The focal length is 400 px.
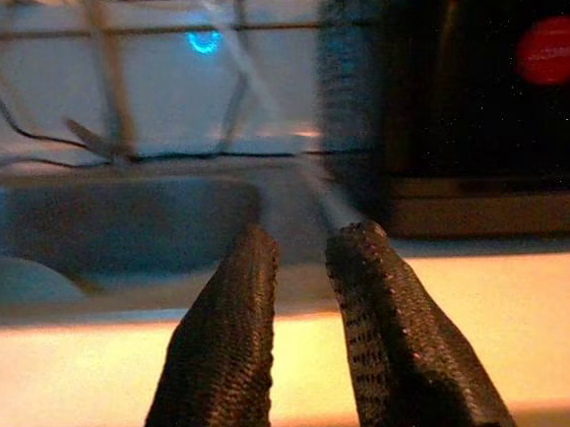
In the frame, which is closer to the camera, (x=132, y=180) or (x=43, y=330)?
(x=43, y=330)

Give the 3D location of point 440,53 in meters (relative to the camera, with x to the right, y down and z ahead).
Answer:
(0.097, -0.100, 0.245)

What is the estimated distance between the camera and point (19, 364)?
0.571 feet

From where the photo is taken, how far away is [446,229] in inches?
10.80

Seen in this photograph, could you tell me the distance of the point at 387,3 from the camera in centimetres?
24.4

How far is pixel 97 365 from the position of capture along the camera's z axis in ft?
0.56

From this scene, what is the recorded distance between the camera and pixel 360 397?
74mm

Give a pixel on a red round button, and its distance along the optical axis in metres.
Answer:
(553,50), 0.249 metres

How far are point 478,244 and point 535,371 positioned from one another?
12.6 cm

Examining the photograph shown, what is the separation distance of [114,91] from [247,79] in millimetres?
200

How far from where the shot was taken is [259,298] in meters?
0.07

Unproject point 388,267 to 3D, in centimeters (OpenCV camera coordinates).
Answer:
(2.0, 1.0, 7.7)

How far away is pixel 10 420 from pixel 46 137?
1.868 ft

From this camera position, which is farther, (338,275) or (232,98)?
(232,98)

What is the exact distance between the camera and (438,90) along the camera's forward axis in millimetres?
250

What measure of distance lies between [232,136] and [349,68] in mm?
324

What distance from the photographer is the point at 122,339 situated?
0.19 meters
